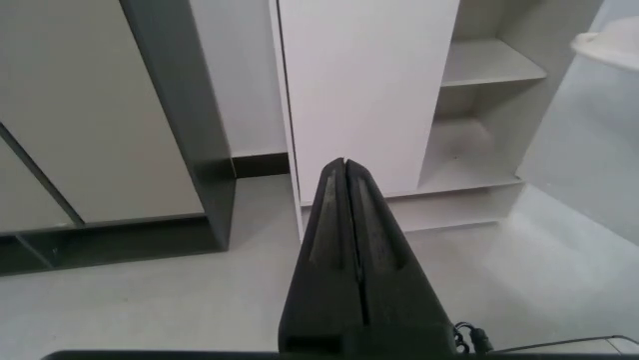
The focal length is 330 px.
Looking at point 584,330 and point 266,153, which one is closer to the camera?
point 584,330

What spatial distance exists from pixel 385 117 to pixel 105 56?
330 mm

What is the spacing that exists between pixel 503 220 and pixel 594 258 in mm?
155

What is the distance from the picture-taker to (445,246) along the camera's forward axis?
0.594m

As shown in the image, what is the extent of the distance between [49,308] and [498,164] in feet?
2.593

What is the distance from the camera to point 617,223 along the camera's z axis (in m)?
0.429

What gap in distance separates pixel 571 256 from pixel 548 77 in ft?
1.075

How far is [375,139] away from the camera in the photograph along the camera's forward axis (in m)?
0.450

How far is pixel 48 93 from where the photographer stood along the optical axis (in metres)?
0.365

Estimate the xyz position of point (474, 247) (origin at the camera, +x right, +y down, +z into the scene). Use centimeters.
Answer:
(28.3, 11.5, 59.1)

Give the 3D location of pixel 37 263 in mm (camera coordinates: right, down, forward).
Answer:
(-485, 137, 558)

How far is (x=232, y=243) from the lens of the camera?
601 mm

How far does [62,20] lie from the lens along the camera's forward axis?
32.2 cm

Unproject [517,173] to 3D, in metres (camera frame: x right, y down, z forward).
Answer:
(0.332, -0.018, 0.542)

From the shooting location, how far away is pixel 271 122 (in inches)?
25.54

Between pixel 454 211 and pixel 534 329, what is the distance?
0.220 metres

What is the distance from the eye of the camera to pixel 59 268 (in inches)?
22.17

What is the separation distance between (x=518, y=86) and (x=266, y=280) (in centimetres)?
52.4

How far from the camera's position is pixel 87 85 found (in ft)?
1.195

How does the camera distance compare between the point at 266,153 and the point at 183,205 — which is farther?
the point at 266,153

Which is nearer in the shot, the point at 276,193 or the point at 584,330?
the point at 584,330
